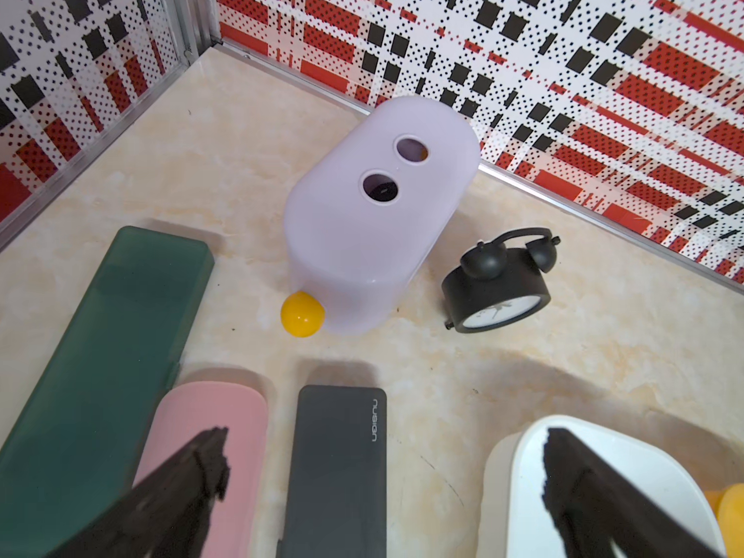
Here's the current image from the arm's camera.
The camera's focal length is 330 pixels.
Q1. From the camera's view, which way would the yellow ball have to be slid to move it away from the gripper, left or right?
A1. left

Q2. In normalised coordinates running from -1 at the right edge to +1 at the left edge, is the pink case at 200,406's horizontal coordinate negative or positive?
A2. positive

